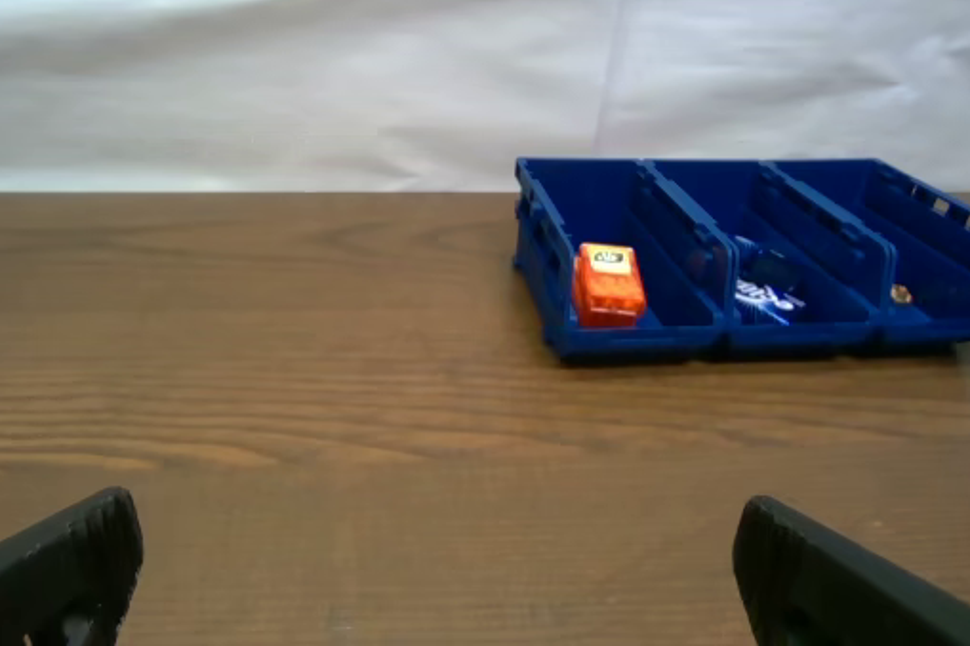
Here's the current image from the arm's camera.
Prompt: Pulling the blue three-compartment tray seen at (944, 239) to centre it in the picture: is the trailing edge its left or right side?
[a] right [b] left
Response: a

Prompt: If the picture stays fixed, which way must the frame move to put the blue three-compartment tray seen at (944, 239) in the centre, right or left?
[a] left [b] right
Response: b

